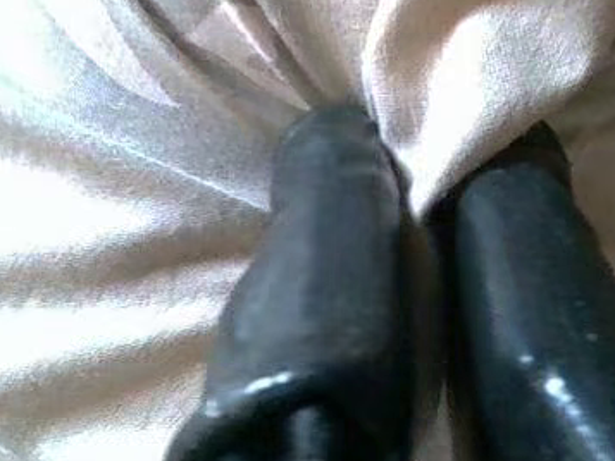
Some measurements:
From the look of it, the point at <114, 226> is 10.6 cm from the camera.
Of the point at <343, 11> and the point at <69, 257>, the more distant from the viewpoint is the point at <69, 257>.
For the point at <345, 141> versus the point at <85, 262>, closer to the camera is the point at <345, 141>.
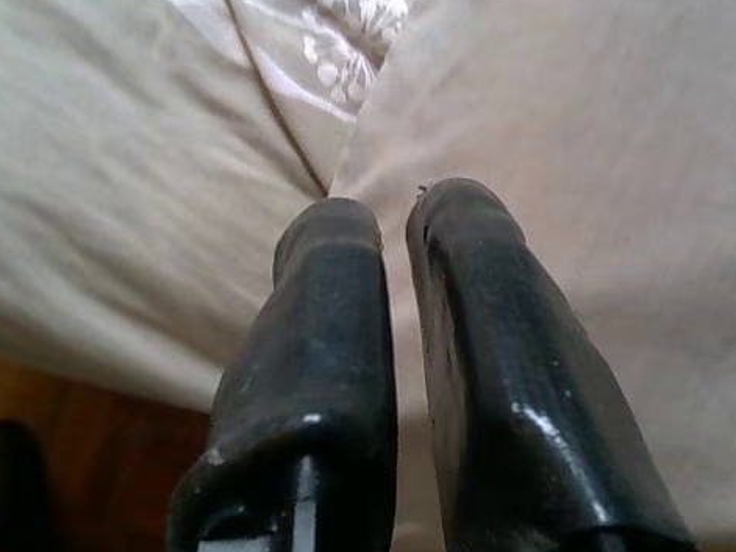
From the look of it, the point at <718, 376> is 15.9 cm from the camera.
Of the point at <253, 60> and the point at <608, 277>, the more distant from the viewpoint is the point at <253, 60>.
